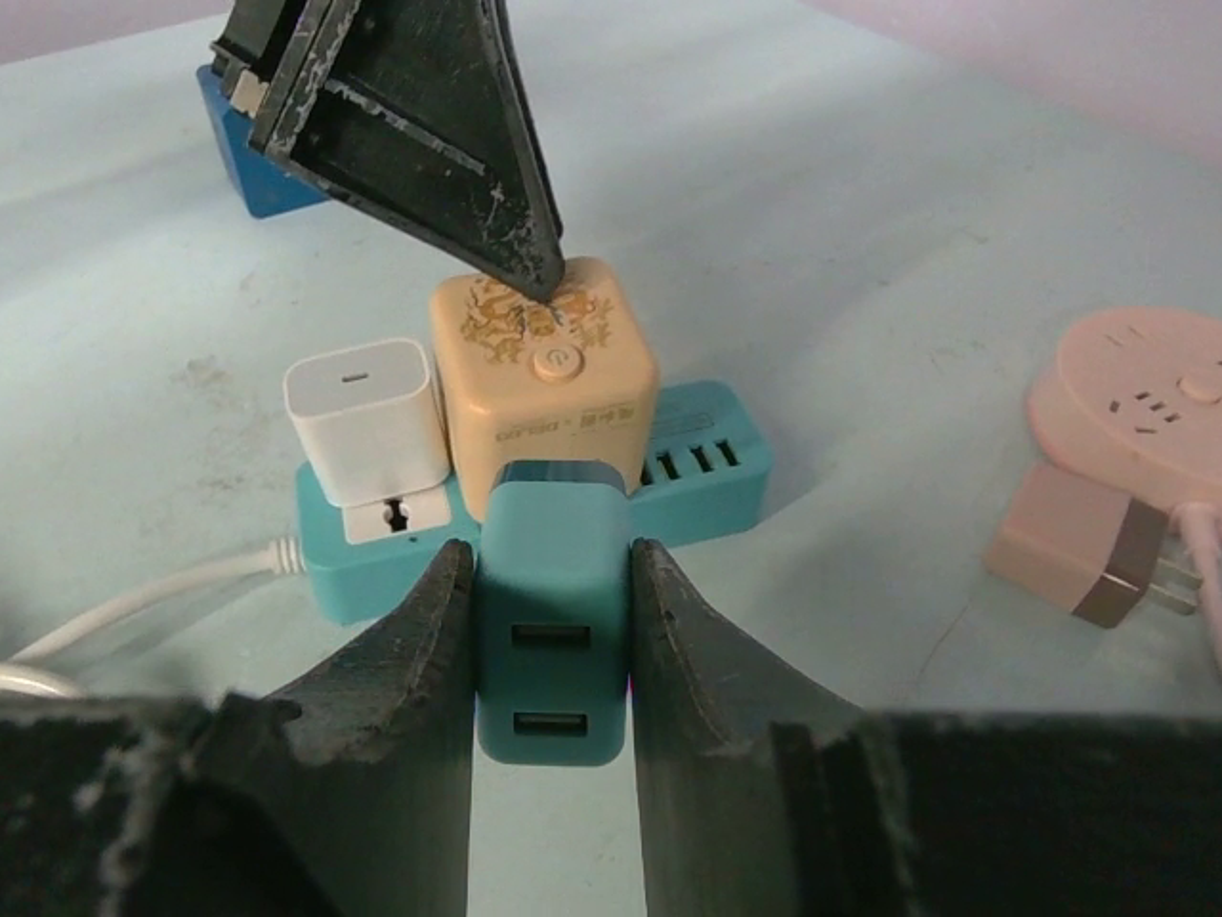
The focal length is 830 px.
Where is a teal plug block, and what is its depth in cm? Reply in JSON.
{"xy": [558, 533], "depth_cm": 13.7}
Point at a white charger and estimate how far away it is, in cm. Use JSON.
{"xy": [361, 390], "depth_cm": 23.8}
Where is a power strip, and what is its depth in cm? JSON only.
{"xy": [373, 543], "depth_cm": 25.4}
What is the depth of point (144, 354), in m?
0.358
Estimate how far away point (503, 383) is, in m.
0.216
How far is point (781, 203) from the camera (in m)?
0.443
